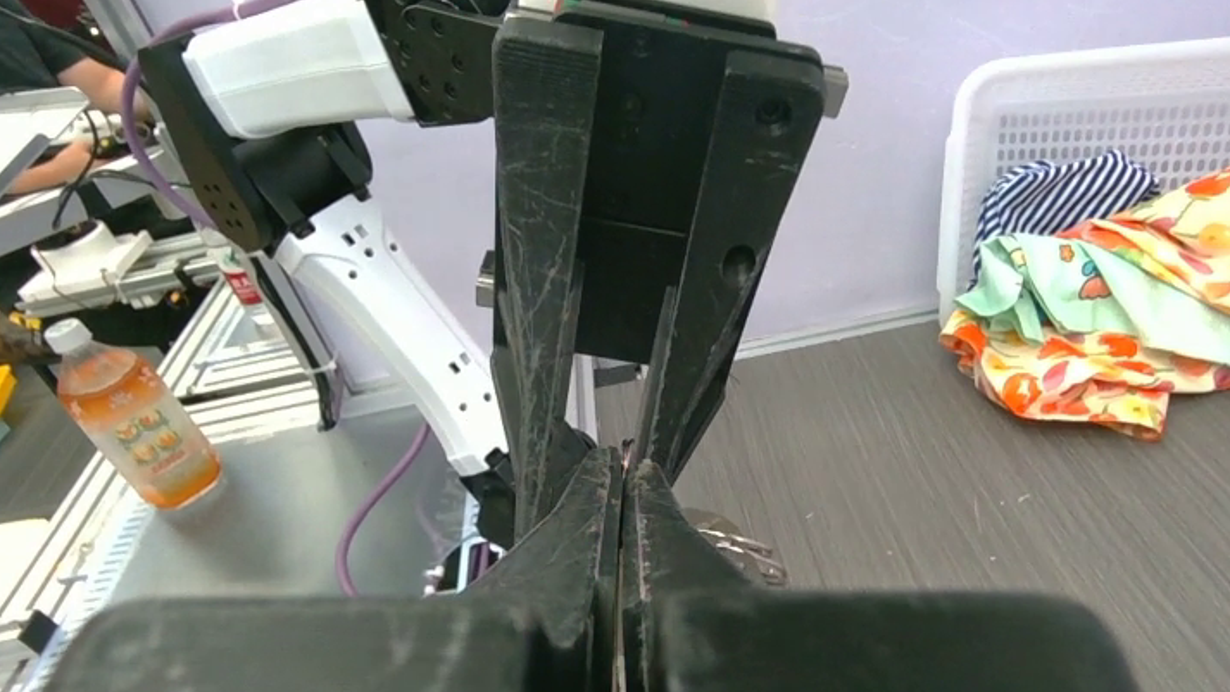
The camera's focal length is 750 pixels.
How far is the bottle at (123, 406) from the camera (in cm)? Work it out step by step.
Real size ≈ 20.5 cm
Endpoints: (58, 323), (196, 499)
Size in the image = √((196 − 58)² + (499 − 323)²) = 224 px
Distance = focal length × real size / size in the image = 750 × 20.5 / 224 = 68.6 cm
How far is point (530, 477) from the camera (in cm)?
16.7
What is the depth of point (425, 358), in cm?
48.4
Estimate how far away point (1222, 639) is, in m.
0.473
